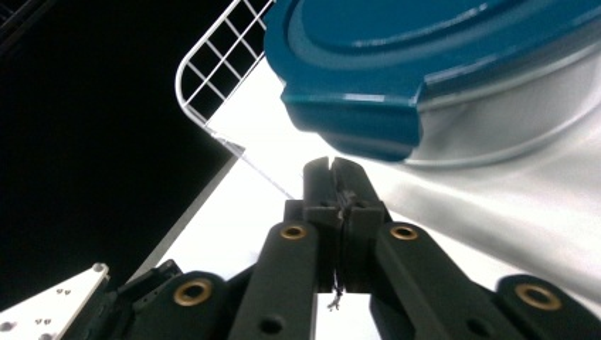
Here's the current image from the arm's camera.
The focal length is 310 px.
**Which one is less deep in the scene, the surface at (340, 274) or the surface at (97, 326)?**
The surface at (340, 274).

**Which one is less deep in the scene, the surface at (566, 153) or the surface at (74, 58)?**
The surface at (566, 153).

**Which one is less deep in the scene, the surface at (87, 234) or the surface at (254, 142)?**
The surface at (254, 142).

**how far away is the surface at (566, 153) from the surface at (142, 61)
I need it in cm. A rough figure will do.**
102 centimeters.

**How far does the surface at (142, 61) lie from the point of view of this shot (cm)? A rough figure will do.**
93 centimeters.

